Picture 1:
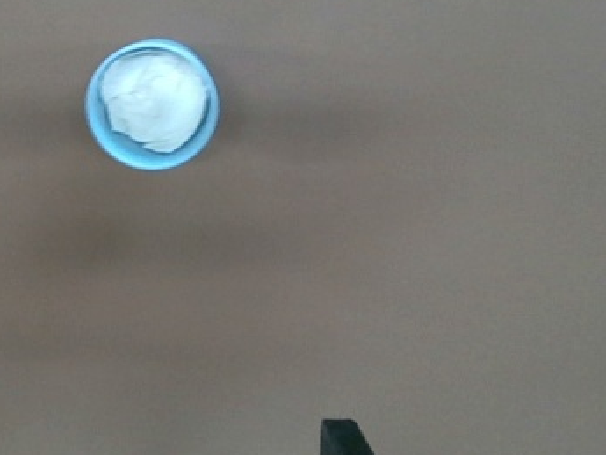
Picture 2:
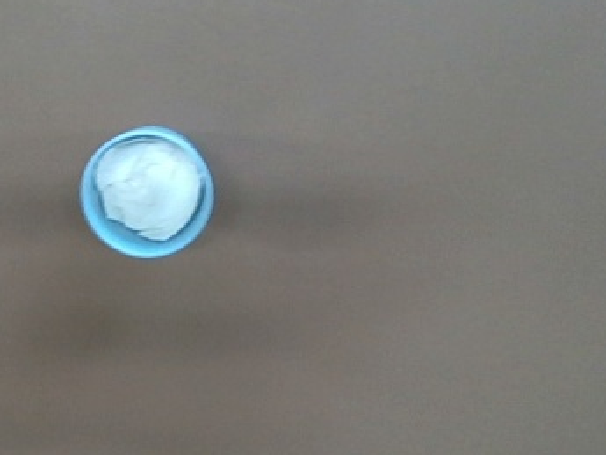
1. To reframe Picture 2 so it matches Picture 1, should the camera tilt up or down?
Down.
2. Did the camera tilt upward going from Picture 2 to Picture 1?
No.
